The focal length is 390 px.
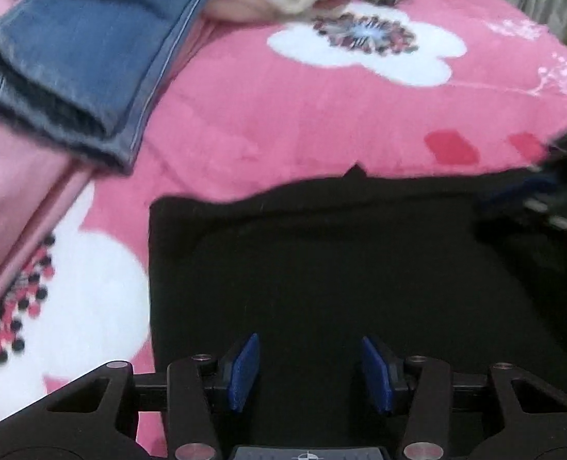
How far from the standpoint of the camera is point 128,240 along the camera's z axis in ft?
0.723

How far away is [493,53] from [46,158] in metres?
0.503

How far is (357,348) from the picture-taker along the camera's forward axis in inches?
6.89

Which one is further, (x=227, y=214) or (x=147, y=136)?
(x=147, y=136)

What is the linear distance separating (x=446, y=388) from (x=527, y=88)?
42.2 centimetres

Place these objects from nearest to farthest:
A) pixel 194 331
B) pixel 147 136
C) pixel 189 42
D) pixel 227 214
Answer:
pixel 194 331, pixel 227 214, pixel 147 136, pixel 189 42

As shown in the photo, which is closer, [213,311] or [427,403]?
[427,403]

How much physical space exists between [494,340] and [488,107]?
0.253 meters

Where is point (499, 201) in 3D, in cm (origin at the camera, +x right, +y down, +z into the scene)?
(13.2, -1.9, 21.1)

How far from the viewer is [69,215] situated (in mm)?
233

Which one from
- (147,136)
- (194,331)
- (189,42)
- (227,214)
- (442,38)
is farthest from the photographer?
(442,38)

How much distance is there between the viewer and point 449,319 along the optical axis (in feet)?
0.611

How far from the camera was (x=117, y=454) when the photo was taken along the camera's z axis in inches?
2.14

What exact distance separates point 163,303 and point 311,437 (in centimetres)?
9.6

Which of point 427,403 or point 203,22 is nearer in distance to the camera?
point 427,403

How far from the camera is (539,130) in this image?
0.313 meters

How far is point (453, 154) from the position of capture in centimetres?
28.0

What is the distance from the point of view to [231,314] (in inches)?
7.19

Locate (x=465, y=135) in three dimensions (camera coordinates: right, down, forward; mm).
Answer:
(154, -83, 297)

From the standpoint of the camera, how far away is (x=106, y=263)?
8.27 inches

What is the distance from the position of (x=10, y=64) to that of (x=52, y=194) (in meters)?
0.094

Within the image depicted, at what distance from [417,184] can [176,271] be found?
0.536 feet

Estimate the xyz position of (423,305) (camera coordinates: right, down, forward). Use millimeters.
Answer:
(73, 39, 192)
